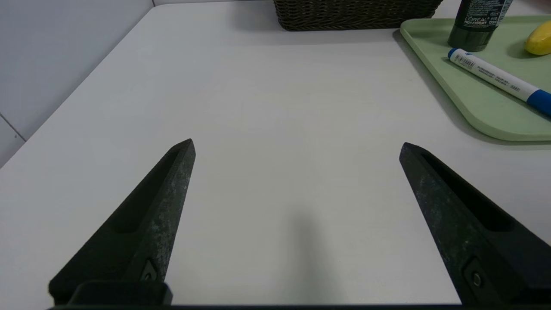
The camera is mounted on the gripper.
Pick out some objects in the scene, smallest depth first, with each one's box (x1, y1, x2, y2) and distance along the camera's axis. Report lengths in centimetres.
- blue and white marker: [448, 48, 551, 116], 26.3 cm
- green tray: [401, 15, 551, 141], 27.0 cm
- black bottle: [448, 0, 513, 52], 33.7 cm

